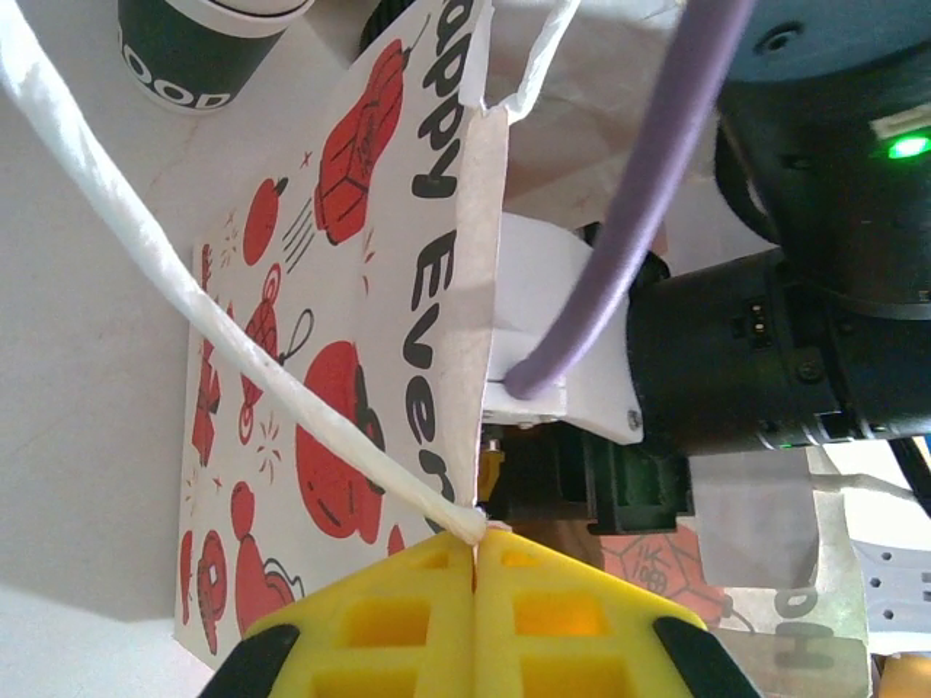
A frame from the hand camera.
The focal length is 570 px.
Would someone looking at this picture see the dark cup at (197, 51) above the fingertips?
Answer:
yes
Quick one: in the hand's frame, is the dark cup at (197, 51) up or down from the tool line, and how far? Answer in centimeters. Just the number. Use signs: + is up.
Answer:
8.3
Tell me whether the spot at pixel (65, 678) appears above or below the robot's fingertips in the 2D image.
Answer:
below
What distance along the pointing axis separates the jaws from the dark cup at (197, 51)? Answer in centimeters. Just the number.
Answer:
23.9
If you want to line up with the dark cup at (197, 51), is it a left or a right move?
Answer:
left
